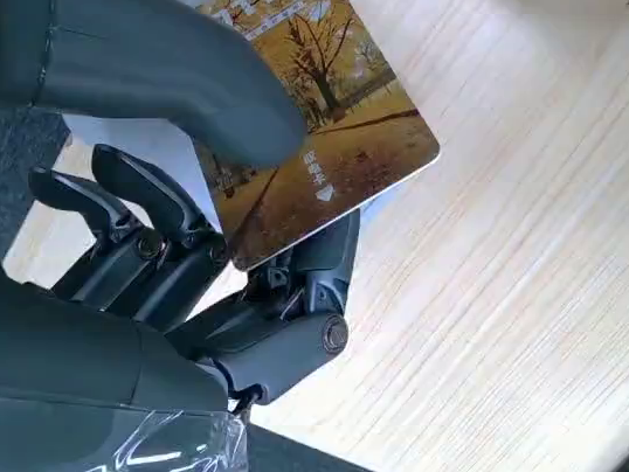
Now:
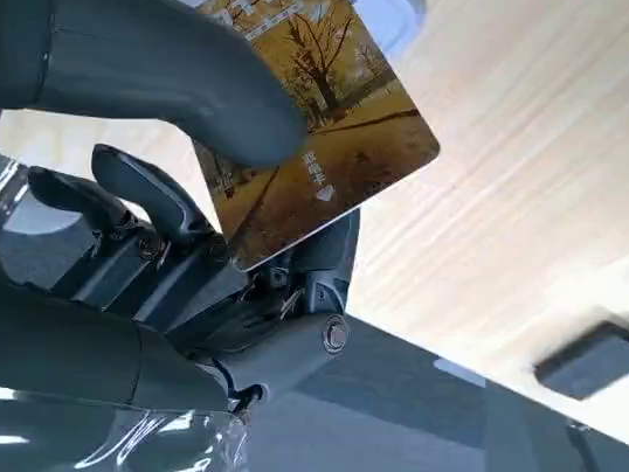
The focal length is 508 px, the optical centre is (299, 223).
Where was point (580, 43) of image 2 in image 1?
[560, 159]
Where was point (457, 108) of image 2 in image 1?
[459, 228]
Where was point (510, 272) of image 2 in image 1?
[534, 398]
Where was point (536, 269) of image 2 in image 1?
[559, 391]
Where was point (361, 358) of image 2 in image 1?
out of view
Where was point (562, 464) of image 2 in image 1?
out of view
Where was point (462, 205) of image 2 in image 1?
[476, 327]
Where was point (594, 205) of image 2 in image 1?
[602, 314]
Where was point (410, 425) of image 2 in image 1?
out of view
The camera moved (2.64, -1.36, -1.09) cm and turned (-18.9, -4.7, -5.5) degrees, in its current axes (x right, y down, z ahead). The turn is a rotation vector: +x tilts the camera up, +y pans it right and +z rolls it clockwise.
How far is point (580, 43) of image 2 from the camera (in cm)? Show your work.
Match in image 1: (560, 159)
Lens distortion: small
Corrected for the turn = (560, 159) rotated by (18.9, 4.7, 5.5) degrees = (659, -1)
Disparity in x = 659 − 580 = 79 px
Pixels from centre = 659 − 299 = 360 px
Depth = (focal length × move right − pixels from centre × move ahead) / disparity = (508 × 2.64 − 360 × (-1.09)) / 79 = (1341.12 − (-392.4)) / 79 = 1733.52 / 79 = 21.9 cm
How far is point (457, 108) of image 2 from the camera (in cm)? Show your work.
Match in image 1: (459, 228)
Lens distortion: small
Corrected for the turn = (459, 228) rotated by (18.9, 4.7, 5.5) degrees = (523, 72)
Disparity in x = 523 − 457 = 66 px
Pixels from centre = 523 − 299 = 224 px
Depth = (focal length × move right − pixels from centre × move ahead) / disparity = (508 × 2.64 − 224 × (-1.09)) / 66 = (1341.12 − (-244.16)) / 66 = 1585.28 / 66 = 24.0 cm
